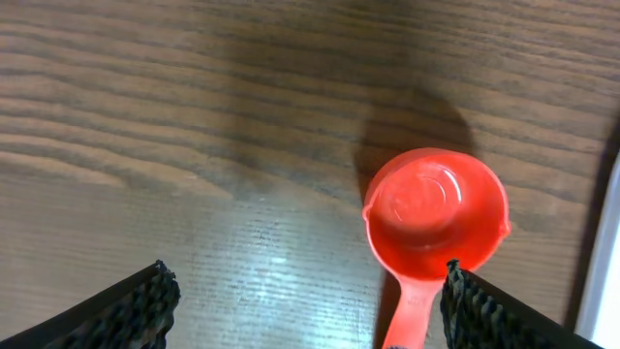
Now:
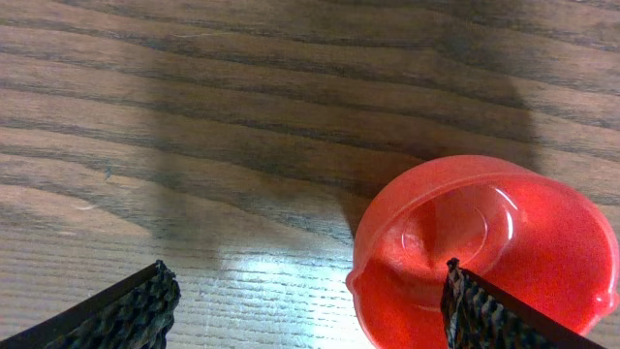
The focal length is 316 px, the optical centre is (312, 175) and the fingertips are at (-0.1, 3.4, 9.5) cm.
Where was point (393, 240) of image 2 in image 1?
[388, 205]
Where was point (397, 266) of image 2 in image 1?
[391, 220]
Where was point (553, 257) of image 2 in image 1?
[480, 209]
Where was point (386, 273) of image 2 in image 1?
[385, 225]
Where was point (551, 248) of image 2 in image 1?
[479, 204]
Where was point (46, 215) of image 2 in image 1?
[165, 182]
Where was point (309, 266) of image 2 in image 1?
[335, 221]
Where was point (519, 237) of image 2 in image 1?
[463, 200]
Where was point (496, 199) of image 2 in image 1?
[449, 177]
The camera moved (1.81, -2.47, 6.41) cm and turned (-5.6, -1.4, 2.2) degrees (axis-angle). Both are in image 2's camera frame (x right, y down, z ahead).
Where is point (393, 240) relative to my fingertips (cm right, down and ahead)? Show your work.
In image 1: (388, 205)
Lens distortion: small
With the camera's turn undone = (388, 205) rotated by (5.6, 1.4, -2.2) degrees = (396, 171)
Parallax in y = 171 - 240 = -69 px
Pixels from centre = 171 - 175 = -4 px
Depth = (focal length · move down - pixels from centre · move ahead) / parallax = (316 · (-2.47) - (-4) · 6.41) / (-69) = (-780.52 - (-25.64)) / (-69) = -754.88 / (-69) = 10.9 cm
Right of the camera = (x - centre x) · depth / focal length = (393 - 312) · 10.9 / 316 = 2.8 cm
Down from the camera = (y - centre y) · depth / focal length = (240 - 175) · 10.9 / 316 = 2.2 cm
Offset = (right, down, depth) - fingertips = (2.8, 2.2, 10.9) - (-0.1, 3.4, 9.5) = (2.9, -1.2, 1.4) cm
If I closed now, would that point be between the fingertips? no
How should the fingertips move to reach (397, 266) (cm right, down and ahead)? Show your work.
In image 1: (391, 220)
Lens distortion: small
With the camera's turn undone = (391, 220) rotated by (5.6, 1.4, -2.2) degrees = (400, 186)
Parallax in y = 186 - 266 = -80 px
Pixels from centre = 186 - 175 = 11 px
Depth = (focal length · move down - pixels from centre · move ahead) / parallax = (316 · (-2.47) - 11 · 6.41) / (-80) = (-780.52 - 70.51) / (-80) = -851.03 / (-80) = 10.6 cm
Right of the camera = (x - centre x) · depth / focal length = (397 - 312) · 10.6 / 316 = 2.9 cm
Down from the camera = (y - centre y) · depth / focal length = (266 - 175) · 10.6 / 316 = 3.1 cm
Offset = (right, down, depth) - fingertips = (2.9, 3.1, 10.6) - (-0.1, 3.4, 9.5) = (3.0, -0.3, 1.1) cm
If I closed now, would that point be between the fingertips? maybe
